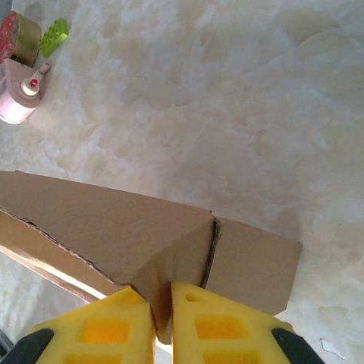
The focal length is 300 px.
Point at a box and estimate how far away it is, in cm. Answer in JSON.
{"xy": [109, 228], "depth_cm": 10.0}
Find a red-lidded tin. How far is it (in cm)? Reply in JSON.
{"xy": [13, 39], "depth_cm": 50.1}
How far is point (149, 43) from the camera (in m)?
0.350
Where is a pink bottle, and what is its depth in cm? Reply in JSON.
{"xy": [13, 99], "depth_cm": 46.2}
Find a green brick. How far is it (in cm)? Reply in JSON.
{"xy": [54, 36], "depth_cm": 47.0}
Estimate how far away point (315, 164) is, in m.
0.225
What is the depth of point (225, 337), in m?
0.072
